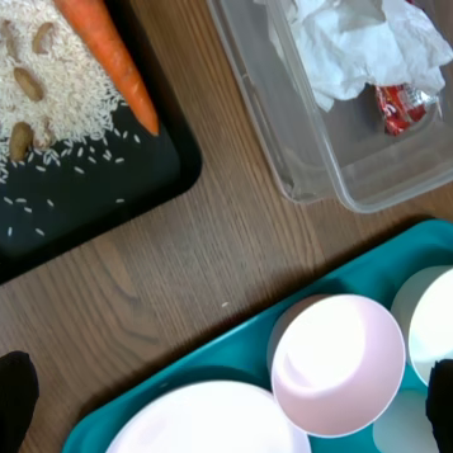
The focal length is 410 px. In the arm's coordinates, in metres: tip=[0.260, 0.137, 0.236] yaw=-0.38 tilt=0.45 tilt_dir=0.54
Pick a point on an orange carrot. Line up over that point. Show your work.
Orange carrot: pixel (109, 51)
Going straight down, the gripper lands at: (146, 239)
Error right in the picture ≈ -0.026 m
Error up in the picture ≈ 0.135 m
Picture right, in the arm's axes = (cos(yaw), sin(yaw)) = (cos(-0.38), sin(-0.38)) = (0.929, -0.371)
Picture up, in the arm's axes = (-sin(yaw), cos(yaw)) = (0.371, 0.929)
Move = error right * picture right + error up * picture up = -0.026 * (0.929, -0.371) + 0.135 * (0.371, 0.929) = (0.026, 0.135) m
Goal = tip + move = (0.260, 0.137) + (0.026, 0.135) = (0.286, 0.272) m
Length of the move = sqrt(0.026^2 + 0.135^2) = 0.137 m
Lined up before the move (within 0.02 m)? 0.137 >= 0.02, so no
